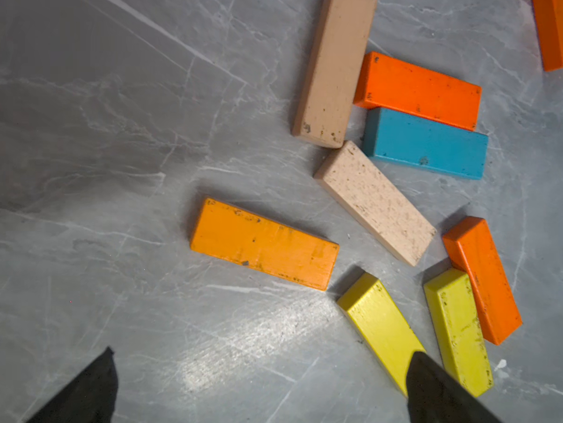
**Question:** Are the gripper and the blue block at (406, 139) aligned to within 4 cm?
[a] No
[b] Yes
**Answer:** [a]

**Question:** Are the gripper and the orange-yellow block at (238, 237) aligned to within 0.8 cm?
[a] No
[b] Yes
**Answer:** [a]

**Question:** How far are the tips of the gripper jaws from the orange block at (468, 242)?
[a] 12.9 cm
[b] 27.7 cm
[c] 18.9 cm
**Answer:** [c]

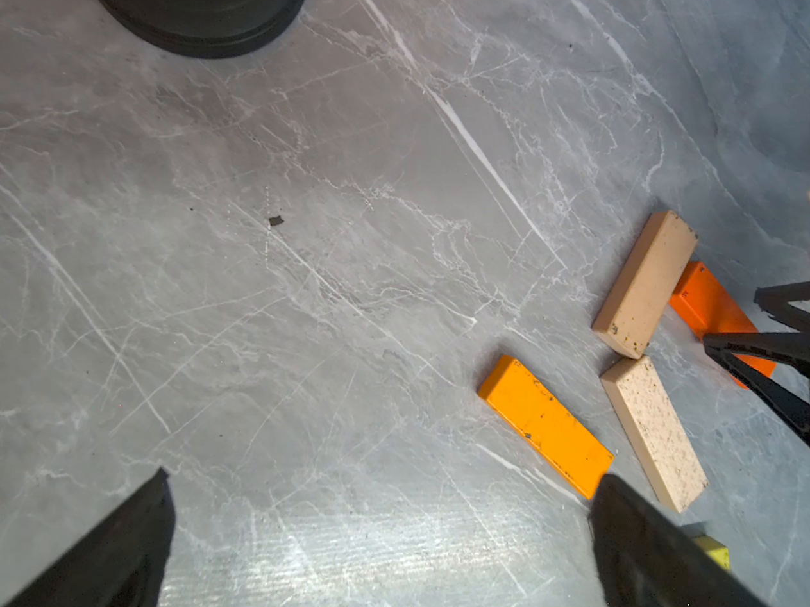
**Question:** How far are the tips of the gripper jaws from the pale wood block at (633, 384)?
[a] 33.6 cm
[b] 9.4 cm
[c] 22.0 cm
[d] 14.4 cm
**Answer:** [c]

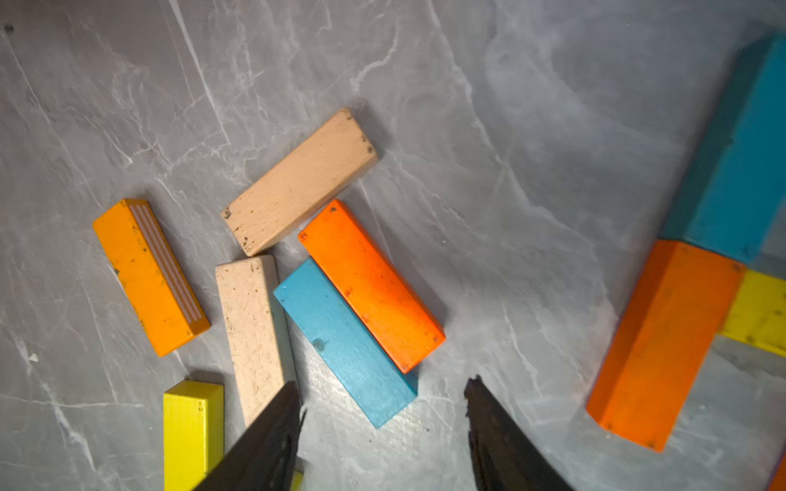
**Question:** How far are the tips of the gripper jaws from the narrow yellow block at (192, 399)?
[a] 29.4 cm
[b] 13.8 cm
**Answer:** [b]

